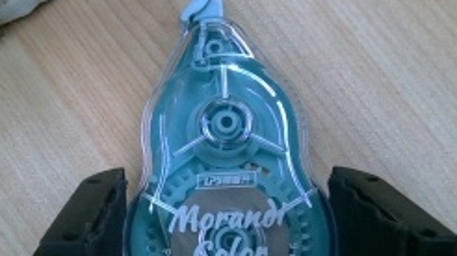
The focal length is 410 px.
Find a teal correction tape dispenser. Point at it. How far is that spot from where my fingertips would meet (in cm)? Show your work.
Where the fingertips would meet: at (224, 190), depth ≈ 11.2 cm
Teal correction tape dispenser: at (229, 230), depth ≈ 8.2 cm
Forward = object depth − fingertip depth = 8.2 − 11.2 = -3.0 cm
Right of the fingertips ≈ -0.1 cm
Down from the fingertips ≈ 0.7 cm
Straight-line distance = √(forward² + right² + down²) = √((-3.0)² + (-0.1)² + 0.7²) = 3.1 cm
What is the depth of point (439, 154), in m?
0.11
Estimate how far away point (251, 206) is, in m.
0.08
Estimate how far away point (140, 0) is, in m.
0.12
